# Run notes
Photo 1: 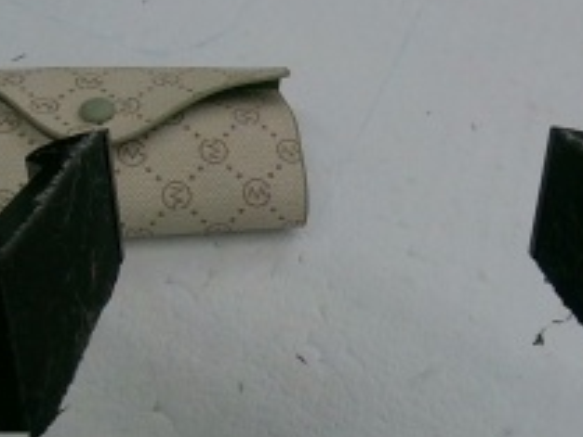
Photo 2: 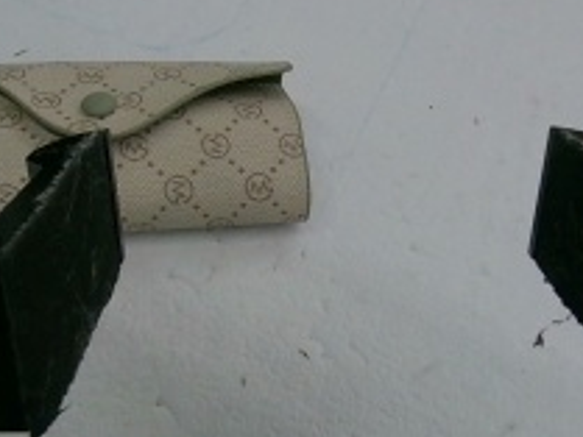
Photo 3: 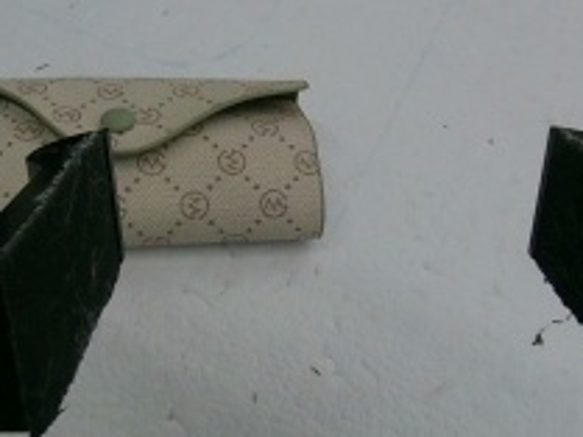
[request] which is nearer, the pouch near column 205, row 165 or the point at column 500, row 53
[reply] The pouch near column 205, row 165 and the point at column 500, row 53 differ in depth, and the closer of them is the pouch near column 205, row 165.
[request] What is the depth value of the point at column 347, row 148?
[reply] Along the camera's viewing axis, the point at column 347, row 148 is 23.0 cm out.
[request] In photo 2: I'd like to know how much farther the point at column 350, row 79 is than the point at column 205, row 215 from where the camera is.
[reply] Measured from the camera, the point at column 350, row 79 sits behind the point at column 205, row 215 by 6.3 cm.
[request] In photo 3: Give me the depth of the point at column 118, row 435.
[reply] Looking through the camera, the point at column 118, row 435 is about 15.8 cm away.
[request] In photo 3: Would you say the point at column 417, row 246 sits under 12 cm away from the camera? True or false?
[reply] false
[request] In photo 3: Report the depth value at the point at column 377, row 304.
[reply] Relative to the camera, the point at column 377, row 304 sits at a depth of 19.2 cm.
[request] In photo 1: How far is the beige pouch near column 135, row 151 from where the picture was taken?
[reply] In camera coordinates, the beige pouch near column 135, row 151 has a depth of 17.8 cm.
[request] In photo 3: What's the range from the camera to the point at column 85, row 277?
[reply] From the lens, the point at column 85, row 277 is about 9.4 cm away.
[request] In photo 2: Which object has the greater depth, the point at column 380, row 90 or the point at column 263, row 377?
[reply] In terms of distance to the camera, between the point at column 380, row 90 and the point at column 263, row 377 the larger belongs to the point at column 380, row 90.
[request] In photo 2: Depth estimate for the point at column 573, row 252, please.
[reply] The depth of the point at column 573, row 252 is 10.2 cm.
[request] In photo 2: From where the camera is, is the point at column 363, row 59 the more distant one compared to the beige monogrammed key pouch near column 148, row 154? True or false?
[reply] true
